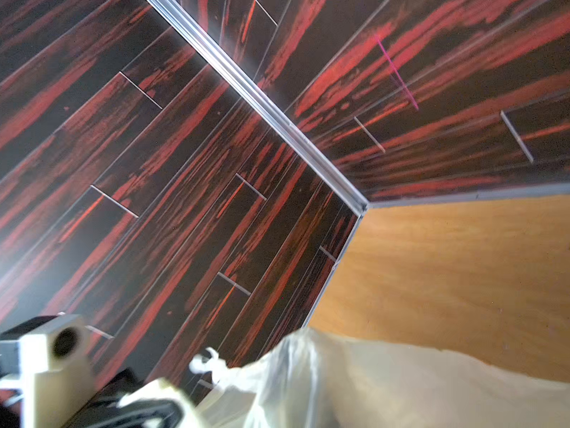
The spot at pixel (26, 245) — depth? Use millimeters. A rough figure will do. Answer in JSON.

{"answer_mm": 506}

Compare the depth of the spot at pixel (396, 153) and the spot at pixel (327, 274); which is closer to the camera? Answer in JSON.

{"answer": "spot at pixel (396, 153)"}

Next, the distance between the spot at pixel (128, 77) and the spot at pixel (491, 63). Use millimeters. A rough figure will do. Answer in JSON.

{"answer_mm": 714}

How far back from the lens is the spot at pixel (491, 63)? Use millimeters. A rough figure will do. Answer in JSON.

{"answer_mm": 303}

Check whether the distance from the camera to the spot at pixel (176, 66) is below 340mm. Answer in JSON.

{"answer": false}

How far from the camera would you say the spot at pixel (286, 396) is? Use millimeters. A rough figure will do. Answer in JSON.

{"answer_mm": 66}

